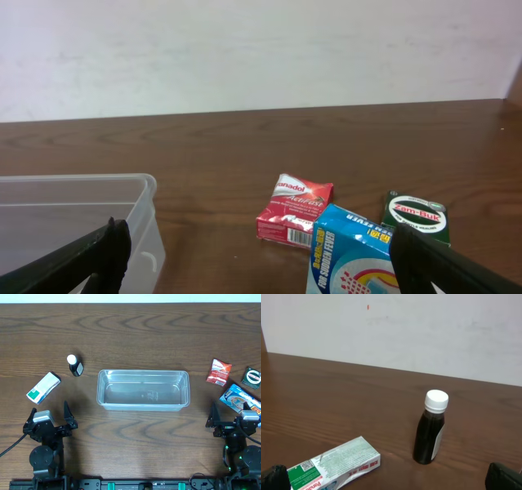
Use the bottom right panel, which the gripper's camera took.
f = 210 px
Estimate the white cap at (436, 401)'s real width, not how big it looks in the image. Roughly is fine. Approximately 29 millimetres.
How far off is the white-and-green Panadol box at (333, 470) from the white cap at (436, 401)? Roughly is fine. Around 158 millimetres, point to point.
